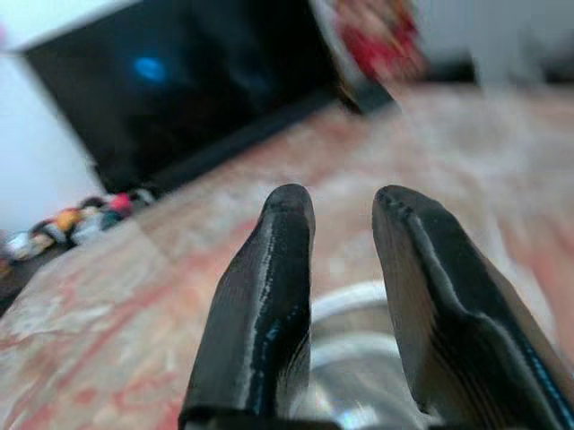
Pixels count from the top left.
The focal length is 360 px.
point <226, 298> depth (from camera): 61 mm
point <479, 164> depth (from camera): 372 mm
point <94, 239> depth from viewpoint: 778 mm
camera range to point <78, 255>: 733 mm
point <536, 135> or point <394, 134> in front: Point <536, 135>
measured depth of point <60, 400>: 345 mm
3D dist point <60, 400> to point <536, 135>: 536 mm
